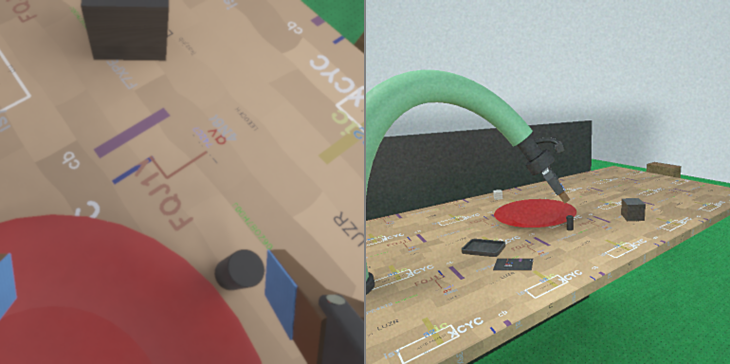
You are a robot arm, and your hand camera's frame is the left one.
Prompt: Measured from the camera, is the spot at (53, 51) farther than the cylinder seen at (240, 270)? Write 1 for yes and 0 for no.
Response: 1

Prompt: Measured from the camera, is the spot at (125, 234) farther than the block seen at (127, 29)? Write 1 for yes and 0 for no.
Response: 0

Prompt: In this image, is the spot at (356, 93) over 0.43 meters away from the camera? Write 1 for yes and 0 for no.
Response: 0

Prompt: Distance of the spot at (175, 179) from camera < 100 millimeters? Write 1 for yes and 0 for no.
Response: 0

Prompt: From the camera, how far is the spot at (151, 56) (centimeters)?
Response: It's about 26.6 centimeters away.

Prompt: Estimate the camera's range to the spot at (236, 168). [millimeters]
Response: About 240 millimeters from the camera.

